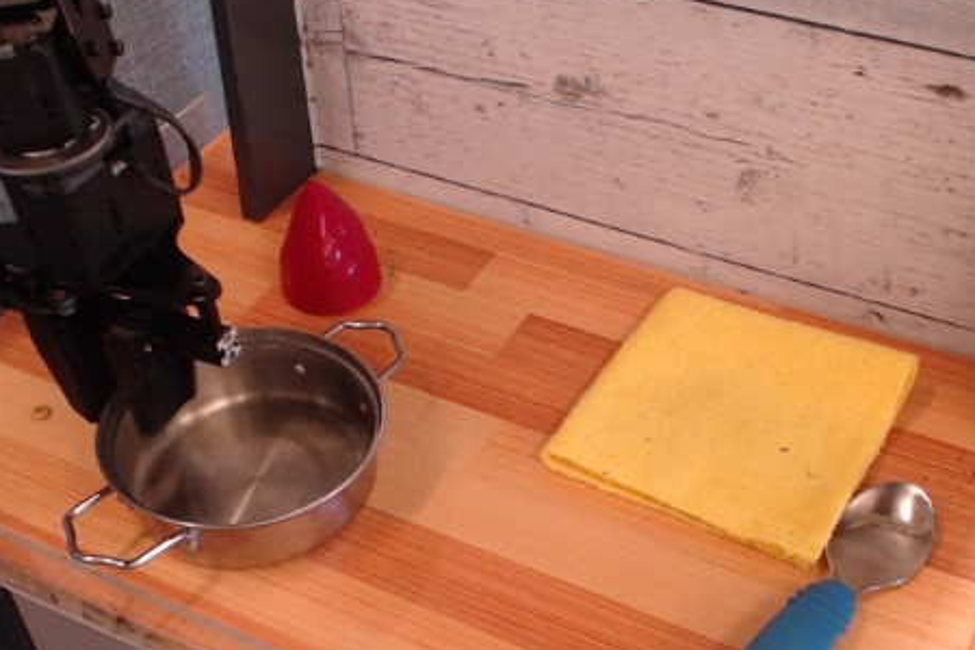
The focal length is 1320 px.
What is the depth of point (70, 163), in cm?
39.6
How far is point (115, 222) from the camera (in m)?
0.42
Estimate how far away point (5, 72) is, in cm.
38.2
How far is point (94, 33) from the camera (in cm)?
39.7
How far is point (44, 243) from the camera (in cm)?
42.4
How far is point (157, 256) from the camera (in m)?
0.43
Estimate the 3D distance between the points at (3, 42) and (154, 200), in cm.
7.5
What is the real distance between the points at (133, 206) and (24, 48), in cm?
6.5
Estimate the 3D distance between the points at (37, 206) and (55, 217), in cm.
0.7
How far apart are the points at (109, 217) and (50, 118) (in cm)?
3.9
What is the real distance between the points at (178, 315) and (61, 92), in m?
0.08
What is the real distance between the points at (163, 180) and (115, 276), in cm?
3.8
